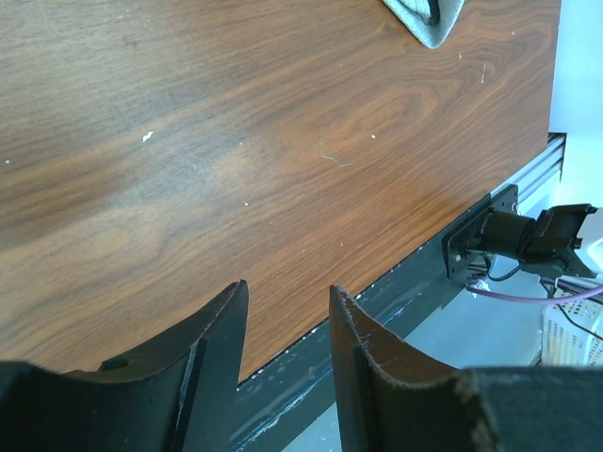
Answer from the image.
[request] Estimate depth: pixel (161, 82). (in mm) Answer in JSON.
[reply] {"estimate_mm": 229}
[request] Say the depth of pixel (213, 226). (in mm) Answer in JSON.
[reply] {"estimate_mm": 278}
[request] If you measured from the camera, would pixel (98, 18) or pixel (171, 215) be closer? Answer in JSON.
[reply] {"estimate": "pixel (98, 18)"}
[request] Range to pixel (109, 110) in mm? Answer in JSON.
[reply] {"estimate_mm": 215}
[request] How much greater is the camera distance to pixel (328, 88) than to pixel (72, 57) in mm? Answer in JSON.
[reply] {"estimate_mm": 114}
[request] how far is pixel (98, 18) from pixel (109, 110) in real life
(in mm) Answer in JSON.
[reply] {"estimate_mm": 49}
